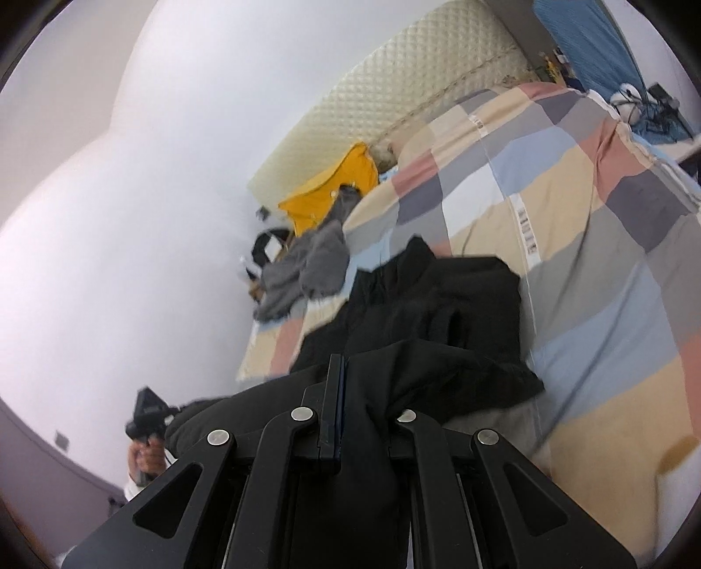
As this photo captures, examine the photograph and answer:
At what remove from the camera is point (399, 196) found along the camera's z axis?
925 millimetres

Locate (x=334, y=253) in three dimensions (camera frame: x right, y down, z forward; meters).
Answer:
(-0.049, -0.139, 0.969)

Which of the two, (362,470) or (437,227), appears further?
(437,227)

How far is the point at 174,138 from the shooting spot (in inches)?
56.06

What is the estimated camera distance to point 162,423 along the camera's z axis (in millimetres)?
406

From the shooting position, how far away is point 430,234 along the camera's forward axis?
2.276ft

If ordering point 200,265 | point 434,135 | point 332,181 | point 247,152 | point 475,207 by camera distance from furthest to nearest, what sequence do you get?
point 200,265, point 247,152, point 332,181, point 434,135, point 475,207

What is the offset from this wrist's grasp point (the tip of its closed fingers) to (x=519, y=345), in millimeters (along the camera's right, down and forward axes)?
(255, 44, 208)

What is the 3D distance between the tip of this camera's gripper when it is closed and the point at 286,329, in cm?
95.2

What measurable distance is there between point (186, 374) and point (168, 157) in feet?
5.27

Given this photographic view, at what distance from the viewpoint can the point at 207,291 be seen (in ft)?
5.46

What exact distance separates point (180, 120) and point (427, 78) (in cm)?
158.9

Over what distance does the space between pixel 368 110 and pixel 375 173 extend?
1.100 ft

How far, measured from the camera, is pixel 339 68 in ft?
3.29

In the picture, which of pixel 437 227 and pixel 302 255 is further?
pixel 302 255

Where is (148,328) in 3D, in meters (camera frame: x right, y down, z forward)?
(-1.189, 0.221, 1.282)

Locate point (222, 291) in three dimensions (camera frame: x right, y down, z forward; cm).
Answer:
(-88.0, -0.2, 175.5)

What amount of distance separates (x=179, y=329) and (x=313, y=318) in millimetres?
1067

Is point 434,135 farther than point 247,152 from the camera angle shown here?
No

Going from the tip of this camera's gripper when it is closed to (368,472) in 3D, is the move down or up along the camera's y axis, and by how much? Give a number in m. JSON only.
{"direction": "down", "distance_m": 0.022}

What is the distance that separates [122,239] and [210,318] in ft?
2.80

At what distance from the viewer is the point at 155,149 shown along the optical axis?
1.49 m

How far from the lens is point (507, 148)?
56.9 cm

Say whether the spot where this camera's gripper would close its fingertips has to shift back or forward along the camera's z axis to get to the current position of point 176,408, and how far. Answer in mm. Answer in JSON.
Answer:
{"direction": "forward", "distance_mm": 294}

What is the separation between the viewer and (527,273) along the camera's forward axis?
0.39 m

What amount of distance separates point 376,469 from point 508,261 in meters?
0.49

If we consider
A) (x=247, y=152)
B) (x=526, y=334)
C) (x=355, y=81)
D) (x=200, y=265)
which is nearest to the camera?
(x=526, y=334)
